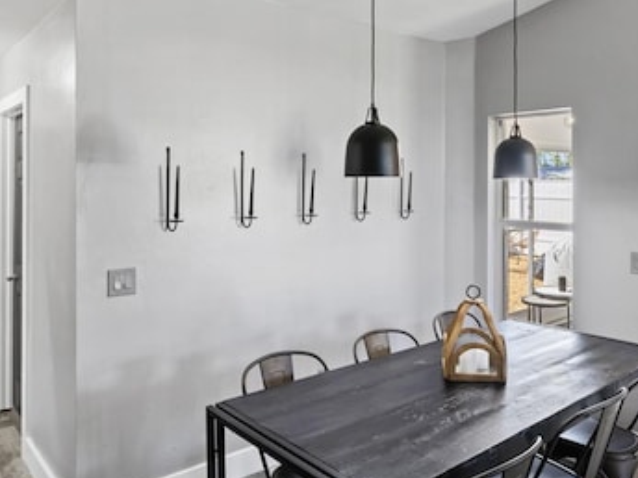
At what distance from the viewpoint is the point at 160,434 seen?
310 cm

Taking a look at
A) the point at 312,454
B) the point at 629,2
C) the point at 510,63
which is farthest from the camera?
the point at 510,63

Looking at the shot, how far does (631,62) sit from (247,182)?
2.29 metres

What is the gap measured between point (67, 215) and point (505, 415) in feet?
6.88

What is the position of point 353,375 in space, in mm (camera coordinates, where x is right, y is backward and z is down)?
(152, -2572, 568)

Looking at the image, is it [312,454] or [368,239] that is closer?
[312,454]

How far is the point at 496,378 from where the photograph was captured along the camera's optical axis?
241 cm

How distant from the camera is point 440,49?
422cm

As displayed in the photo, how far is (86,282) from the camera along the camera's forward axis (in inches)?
111

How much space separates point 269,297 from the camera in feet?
11.2

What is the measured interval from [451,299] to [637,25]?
2221 mm

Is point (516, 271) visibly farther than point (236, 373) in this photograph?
Yes

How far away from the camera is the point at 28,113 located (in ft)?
11.1

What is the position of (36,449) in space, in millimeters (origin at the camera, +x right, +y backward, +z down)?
(-1484, -3421, 1102)

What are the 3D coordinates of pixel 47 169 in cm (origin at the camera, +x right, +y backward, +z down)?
(-136, -313, -36)

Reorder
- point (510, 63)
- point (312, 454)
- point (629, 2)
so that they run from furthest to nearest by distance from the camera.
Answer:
1. point (510, 63)
2. point (629, 2)
3. point (312, 454)

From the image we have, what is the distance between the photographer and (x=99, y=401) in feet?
9.54

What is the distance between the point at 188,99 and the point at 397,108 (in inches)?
60.8

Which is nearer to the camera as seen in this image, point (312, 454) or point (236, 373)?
point (312, 454)

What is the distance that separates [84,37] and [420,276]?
2.60m

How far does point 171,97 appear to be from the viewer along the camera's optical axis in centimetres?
299

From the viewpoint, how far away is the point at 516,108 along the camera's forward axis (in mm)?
3843

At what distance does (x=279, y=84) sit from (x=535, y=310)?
7.62ft
